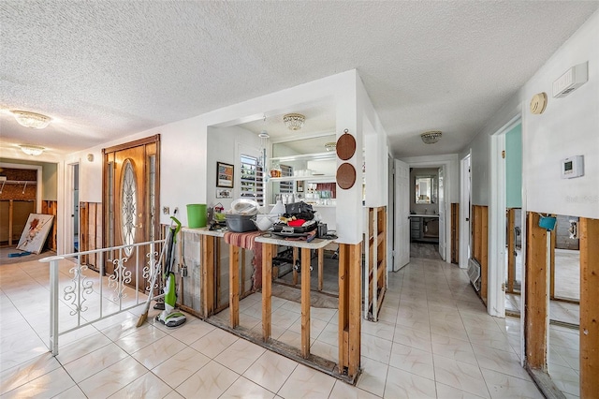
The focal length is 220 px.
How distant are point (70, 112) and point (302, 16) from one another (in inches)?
120

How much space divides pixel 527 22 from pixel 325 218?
3.19 m

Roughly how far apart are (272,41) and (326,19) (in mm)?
368

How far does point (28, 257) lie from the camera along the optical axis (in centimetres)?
494

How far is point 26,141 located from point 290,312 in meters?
5.50

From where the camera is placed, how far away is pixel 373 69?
5.55 ft

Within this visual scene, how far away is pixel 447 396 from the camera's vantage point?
4.92 feet

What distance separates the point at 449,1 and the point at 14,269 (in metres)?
7.27

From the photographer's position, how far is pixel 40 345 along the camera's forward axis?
2.03 metres

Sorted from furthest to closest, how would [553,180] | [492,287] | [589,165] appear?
[492,287] > [553,180] > [589,165]

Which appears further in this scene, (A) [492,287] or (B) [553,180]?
(A) [492,287]

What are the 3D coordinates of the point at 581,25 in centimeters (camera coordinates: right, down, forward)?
(164, -101, 125)

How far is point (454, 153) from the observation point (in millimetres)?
4691

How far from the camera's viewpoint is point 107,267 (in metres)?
3.92

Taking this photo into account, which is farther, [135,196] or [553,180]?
[135,196]

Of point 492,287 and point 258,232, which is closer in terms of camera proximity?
point 258,232

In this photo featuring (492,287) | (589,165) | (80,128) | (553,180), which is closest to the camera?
(589,165)

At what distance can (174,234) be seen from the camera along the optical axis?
2.46 meters

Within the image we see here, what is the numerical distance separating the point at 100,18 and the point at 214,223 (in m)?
1.80

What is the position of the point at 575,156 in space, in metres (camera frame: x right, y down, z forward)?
(1.64, -0.25, 1.28)

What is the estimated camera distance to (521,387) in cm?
159

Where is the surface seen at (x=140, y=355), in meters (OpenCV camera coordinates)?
(-1.40, 1.37, 1.90)

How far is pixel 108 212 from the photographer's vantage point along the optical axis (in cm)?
387
